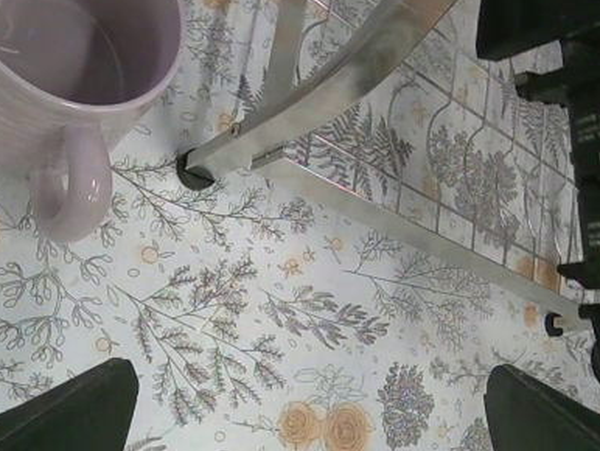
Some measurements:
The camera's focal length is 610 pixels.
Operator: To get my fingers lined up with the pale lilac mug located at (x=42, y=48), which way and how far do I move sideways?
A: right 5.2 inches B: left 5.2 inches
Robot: B
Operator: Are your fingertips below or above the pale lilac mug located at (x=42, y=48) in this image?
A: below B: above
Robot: A
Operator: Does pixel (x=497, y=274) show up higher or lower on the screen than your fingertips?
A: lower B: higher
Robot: B
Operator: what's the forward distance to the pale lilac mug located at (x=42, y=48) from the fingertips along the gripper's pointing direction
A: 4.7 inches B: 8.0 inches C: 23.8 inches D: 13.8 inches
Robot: B
